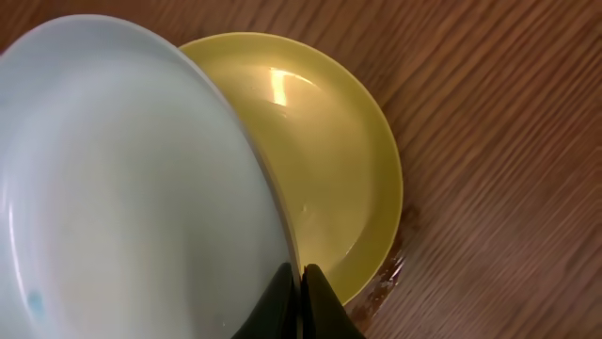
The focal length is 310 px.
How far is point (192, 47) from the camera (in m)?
0.185
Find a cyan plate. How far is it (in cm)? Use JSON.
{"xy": [123, 189], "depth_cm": 12.5}
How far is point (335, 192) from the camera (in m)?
0.199
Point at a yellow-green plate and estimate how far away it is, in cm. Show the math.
Position in the image: (329, 160)
Edges: (255, 33), (382, 263)
Span in the image = sqrt((382 - 255)^2 + (263 - 33)^2) = 263 px
Actual span ≈ 16.3 cm
Distance = focal length * actual span / span in the image = 310 * 16.3 / 263 = 19.2 cm
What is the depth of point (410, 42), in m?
0.185
